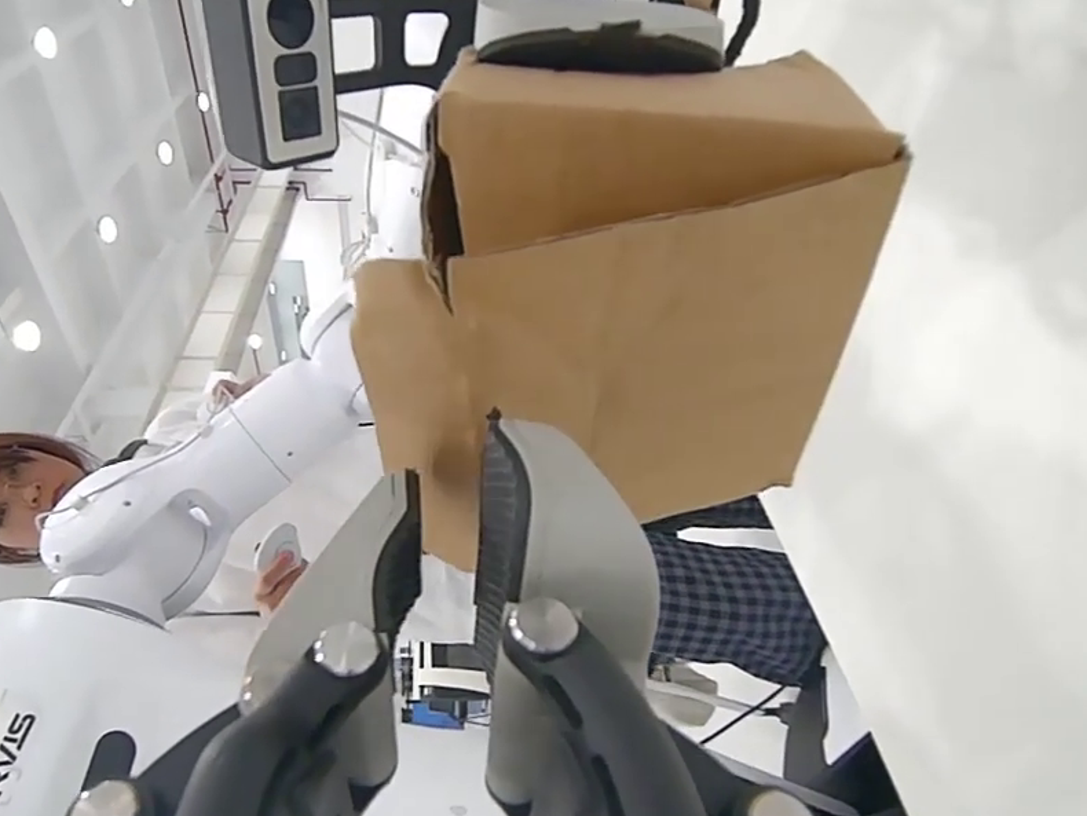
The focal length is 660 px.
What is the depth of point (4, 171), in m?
4.067
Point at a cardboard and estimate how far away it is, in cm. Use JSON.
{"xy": [650, 263], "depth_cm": 12.2}
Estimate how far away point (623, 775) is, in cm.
6.8
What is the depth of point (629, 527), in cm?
9.5
